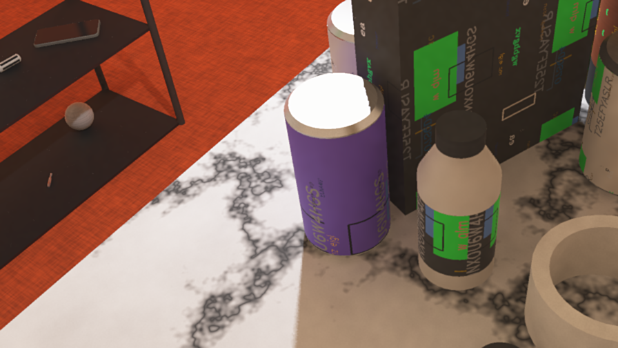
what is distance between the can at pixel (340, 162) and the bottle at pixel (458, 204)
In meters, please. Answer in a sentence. It's about 0.079 m.
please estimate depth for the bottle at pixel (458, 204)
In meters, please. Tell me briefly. 0.439 m from the camera.
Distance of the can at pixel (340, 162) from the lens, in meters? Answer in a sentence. The depth is 0.461 m.
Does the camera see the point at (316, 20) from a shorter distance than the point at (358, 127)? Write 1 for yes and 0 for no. 0
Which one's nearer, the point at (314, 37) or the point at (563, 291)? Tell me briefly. Going with the point at (563, 291).
